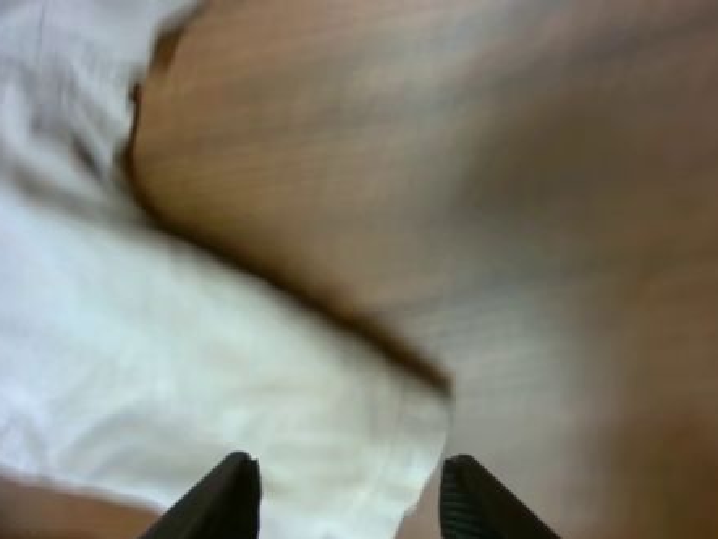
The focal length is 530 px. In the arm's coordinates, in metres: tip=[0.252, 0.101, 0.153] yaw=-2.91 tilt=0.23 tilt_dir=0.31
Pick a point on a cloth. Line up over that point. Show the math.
Cloth: at (63, 355)
Where the gripper would land: (433, 214)
Offset right in the picture: about -0.230 m
Offset up in the picture: about -0.113 m
Picture right, in the arm's axes = (cos(yaw), sin(yaw)) = (cos(-2.91), sin(-2.91)) = (-0.973, -0.230)
Picture up, in the arm's axes = (-sin(yaw), cos(yaw)) = (0.230, -0.973)
Move = offset right * picture right + offset up * picture up = -0.230 * (-0.973, -0.230) + (-0.113) * (0.230, -0.973) = (0.198, 0.163) m
Target = tip + move = (0.252, 0.101) + (0.198, 0.163) = (0.450, 0.264) m
Length of the move = sqrt(0.198^2 + 0.163^2) = 0.256 m
Lined up to begin with (within 0.02 m)? 0.256 >= 0.02, so no
